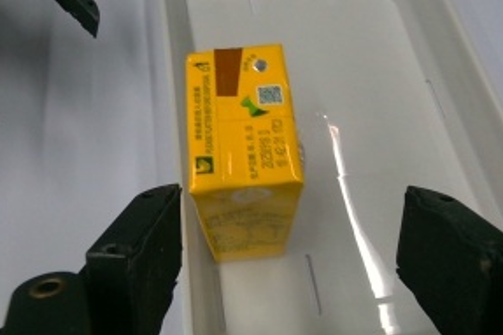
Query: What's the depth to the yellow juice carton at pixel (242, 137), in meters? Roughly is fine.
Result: about 0.14 m
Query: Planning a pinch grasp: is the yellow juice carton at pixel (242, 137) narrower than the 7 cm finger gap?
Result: yes
